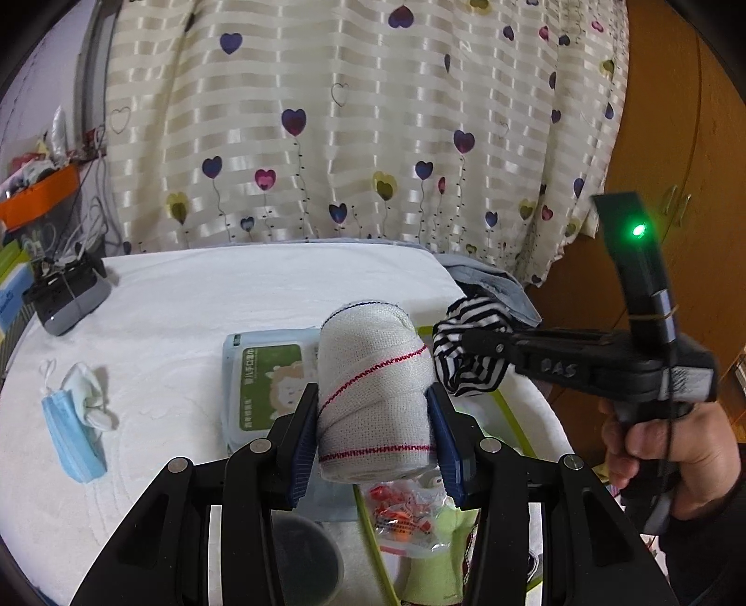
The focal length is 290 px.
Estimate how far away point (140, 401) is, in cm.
21.3
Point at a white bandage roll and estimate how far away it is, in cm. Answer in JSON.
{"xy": [376, 373], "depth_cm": 10.0}
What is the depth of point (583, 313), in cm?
78.8
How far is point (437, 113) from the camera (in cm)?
51.6
